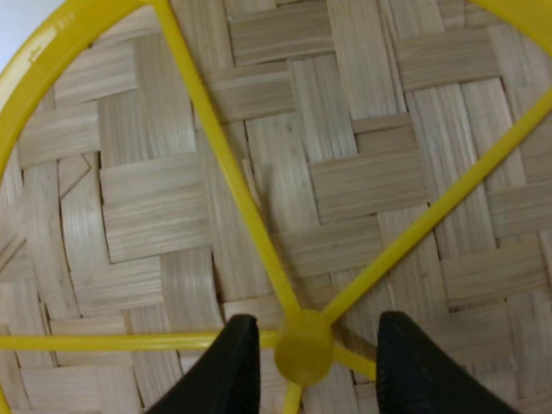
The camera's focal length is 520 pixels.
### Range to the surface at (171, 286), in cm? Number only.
14.1

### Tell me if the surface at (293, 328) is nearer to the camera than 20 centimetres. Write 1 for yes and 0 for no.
1

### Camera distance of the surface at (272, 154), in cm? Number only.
13.8

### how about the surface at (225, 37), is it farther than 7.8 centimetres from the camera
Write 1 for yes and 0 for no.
1

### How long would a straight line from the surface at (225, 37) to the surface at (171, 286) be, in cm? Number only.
6.9

